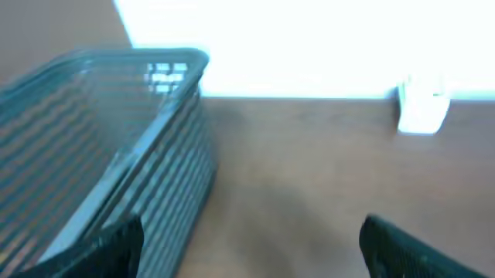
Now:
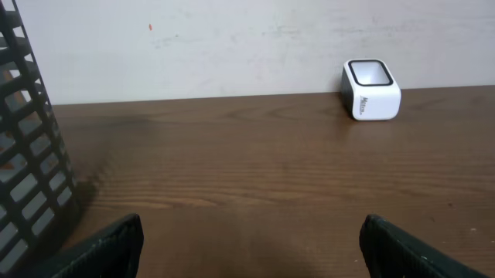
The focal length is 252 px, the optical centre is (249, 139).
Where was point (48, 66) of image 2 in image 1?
hidden
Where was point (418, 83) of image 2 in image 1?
[475, 95]
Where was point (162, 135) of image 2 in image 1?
[252, 130]
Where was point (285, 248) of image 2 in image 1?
[332, 221]
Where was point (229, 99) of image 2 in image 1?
[300, 99]
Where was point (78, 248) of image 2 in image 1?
on the gripper
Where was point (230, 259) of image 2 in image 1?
[300, 222]
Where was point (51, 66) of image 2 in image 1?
hidden
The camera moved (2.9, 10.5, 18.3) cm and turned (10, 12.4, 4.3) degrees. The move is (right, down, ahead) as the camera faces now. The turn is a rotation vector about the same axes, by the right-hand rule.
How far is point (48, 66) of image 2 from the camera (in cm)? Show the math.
Match in image 1: hidden, so can't triangulate
Estimated depth ≈ 56.5 cm
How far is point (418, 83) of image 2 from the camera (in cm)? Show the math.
Match in image 1: (475, 95)
Lens distortion: small
With the camera's turn undone = (475, 95) rotated by (-10, -12.4, -4.3) degrees = (387, 130)
Shift in y = 130 - 83 = 47 px
Pixels from centre = 130 - 139 = -9 px
Depth = (focal length * move down - pixels from centre * move ahead) / shift = (252 * 10.5 - (-9) * 18.3) / 47 = (2646 - (-164.7)) / 47 = 2810.7 / 47 = 59.8 cm
